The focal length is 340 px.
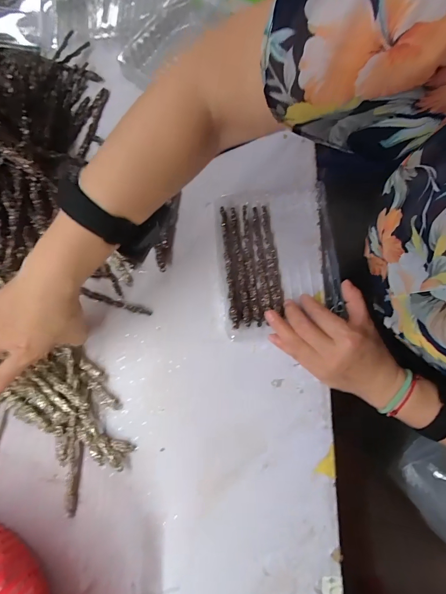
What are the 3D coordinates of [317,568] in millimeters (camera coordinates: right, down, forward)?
(102, 293, 359)

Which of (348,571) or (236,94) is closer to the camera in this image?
(236,94)

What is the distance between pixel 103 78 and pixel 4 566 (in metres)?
0.608

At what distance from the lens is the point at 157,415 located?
406mm

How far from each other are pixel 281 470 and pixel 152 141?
0.363m

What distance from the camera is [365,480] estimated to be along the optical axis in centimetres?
104.4

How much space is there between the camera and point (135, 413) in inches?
16.12

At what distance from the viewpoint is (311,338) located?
0.364 metres

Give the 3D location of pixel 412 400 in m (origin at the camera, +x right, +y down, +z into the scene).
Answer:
(0.209, 0.114, 0.366)

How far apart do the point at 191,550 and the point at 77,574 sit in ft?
0.438

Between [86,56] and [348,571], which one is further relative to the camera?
[348,571]

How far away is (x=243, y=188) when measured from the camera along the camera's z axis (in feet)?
1.462

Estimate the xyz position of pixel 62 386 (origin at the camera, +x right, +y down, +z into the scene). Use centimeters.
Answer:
(-18.7, 10.5, 39.9)

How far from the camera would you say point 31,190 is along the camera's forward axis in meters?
0.420

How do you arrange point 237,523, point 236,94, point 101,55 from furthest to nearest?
point 101,55 → point 237,523 → point 236,94

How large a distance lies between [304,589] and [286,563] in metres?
0.030

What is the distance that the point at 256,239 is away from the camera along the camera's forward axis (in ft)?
1.417

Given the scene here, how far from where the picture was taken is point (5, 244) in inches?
16.88

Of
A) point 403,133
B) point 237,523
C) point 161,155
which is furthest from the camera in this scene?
point 237,523

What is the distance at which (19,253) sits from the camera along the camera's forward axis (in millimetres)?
446

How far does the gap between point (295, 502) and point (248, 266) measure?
27.9cm

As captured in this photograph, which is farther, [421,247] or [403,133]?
[403,133]

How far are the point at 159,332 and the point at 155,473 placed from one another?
164 millimetres
